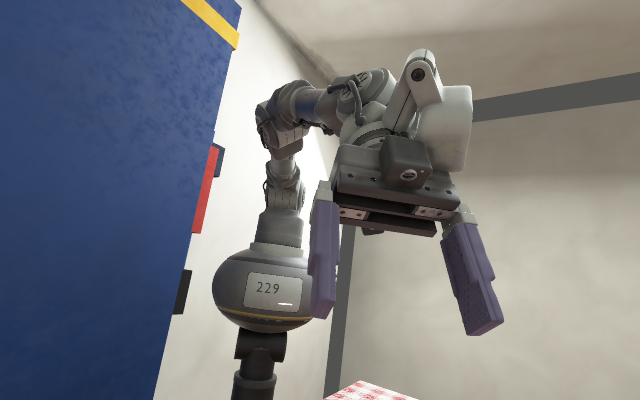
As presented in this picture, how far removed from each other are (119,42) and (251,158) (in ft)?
2.642

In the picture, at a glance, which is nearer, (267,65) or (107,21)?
(107,21)

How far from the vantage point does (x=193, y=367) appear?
138.4 centimetres

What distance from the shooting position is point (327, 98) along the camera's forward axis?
0.374 m

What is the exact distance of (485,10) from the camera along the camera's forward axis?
1.610 metres

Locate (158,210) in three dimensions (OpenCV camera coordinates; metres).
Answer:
(-0.584, 0.038, 1.108)

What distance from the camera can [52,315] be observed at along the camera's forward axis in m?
0.852

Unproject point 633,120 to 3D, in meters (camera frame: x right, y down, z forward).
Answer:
(2.159, -0.547, 2.110)

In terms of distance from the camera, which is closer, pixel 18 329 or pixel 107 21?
pixel 18 329

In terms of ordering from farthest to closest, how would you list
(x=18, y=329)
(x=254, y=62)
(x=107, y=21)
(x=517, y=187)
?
1. (x=517, y=187)
2. (x=254, y=62)
3. (x=107, y=21)
4. (x=18, y=329)

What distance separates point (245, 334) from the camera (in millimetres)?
867

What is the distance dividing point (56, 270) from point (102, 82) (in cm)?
57.9

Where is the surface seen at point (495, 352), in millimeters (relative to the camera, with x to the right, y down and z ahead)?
(1247, 1083, 2176)

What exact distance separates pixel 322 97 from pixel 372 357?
270.5 cm

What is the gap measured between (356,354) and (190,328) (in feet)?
5.824

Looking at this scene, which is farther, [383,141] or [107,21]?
[107,21]

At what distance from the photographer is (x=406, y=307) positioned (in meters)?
2.573

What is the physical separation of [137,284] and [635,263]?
2.747 m

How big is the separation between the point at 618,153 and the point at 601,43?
2.721ft

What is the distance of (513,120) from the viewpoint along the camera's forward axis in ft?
8.249

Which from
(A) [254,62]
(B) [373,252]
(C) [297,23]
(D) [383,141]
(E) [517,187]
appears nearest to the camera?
(D) [383,141]

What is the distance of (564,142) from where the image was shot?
228.8 centimetres

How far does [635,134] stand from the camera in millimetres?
2085
